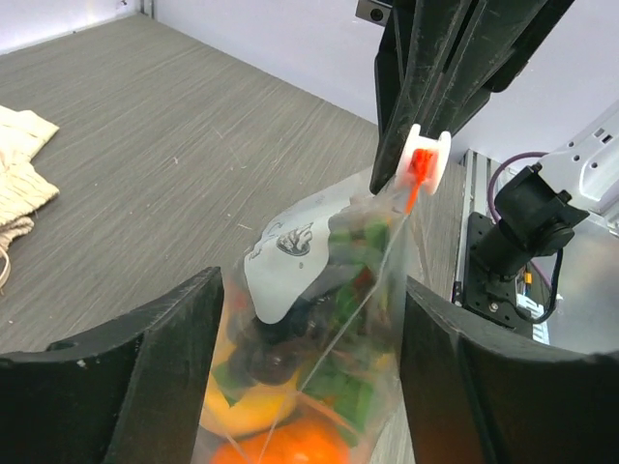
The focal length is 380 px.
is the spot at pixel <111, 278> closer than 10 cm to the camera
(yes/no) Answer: No
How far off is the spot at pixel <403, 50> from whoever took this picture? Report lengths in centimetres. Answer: About 14.1 cm.
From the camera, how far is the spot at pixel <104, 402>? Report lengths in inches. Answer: Depth: 2.5 in.
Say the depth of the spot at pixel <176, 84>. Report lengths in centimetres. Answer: 61.1 cm from the camera.
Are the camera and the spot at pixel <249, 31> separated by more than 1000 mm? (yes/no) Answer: No
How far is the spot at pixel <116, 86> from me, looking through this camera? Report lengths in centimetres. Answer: About 56.2 cm.
